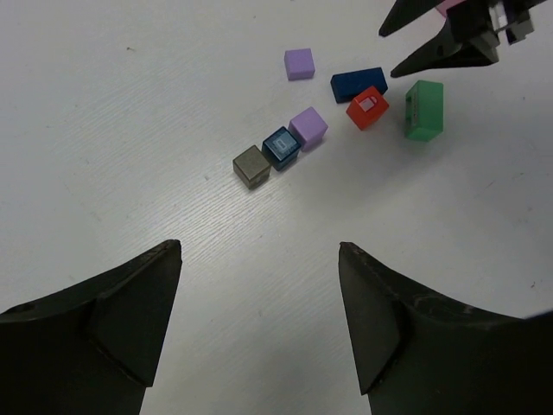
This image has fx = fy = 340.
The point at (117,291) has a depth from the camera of 0.09 metres.
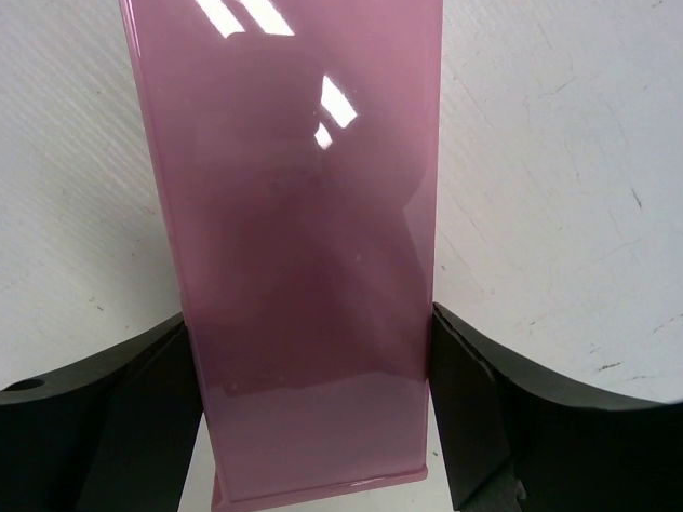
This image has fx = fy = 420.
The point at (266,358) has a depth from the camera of 0.12 metres.
